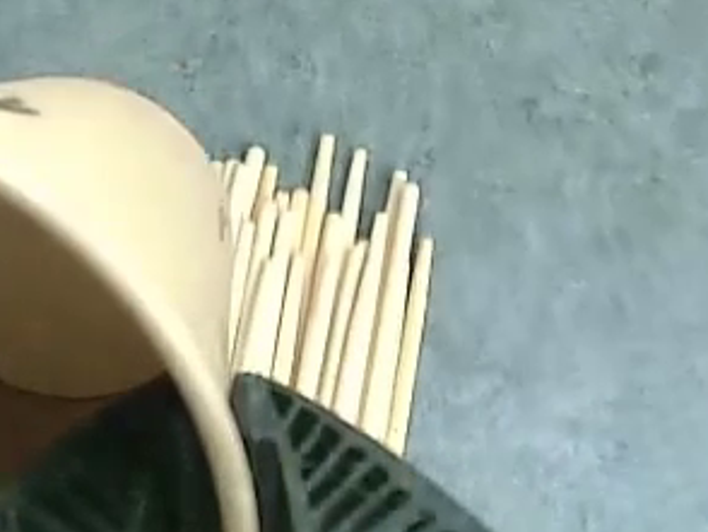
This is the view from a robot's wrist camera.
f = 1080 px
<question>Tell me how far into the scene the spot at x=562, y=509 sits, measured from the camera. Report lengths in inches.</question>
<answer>It's roughly 12.9 in from the lens.</answer>
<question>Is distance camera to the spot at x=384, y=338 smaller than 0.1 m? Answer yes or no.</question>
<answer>No.</answer>
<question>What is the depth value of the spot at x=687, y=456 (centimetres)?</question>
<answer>Looks like 33.7 cm.</answer>
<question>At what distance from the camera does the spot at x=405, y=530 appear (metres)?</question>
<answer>Maybe 0.102 m.</answer>
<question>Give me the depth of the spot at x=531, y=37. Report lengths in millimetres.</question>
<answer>352 mm.</answer>
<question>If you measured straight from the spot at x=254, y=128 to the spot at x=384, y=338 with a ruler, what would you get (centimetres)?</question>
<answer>Around 7.5 cm.</answer>
